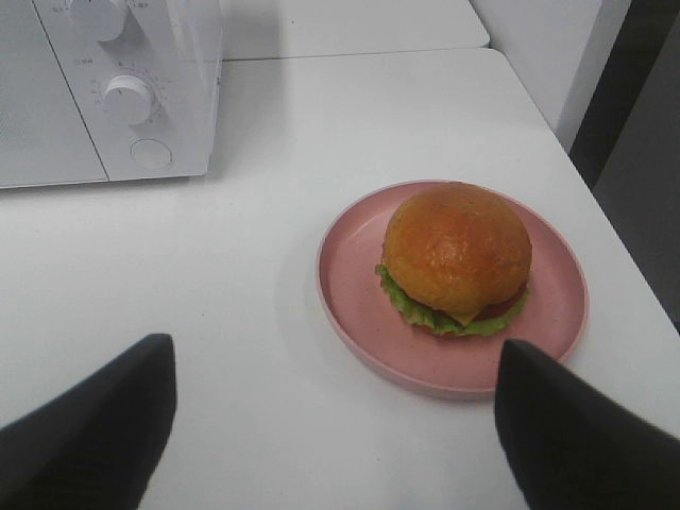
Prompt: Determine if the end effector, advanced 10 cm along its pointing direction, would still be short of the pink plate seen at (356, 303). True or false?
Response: True

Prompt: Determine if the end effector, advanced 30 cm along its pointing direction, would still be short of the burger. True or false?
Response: False

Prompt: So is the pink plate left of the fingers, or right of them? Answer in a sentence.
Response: For alignment with the pink plate, the direction of travel is right.

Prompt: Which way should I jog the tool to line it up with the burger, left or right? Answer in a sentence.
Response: The side of the gripper that the burger is on is the right.

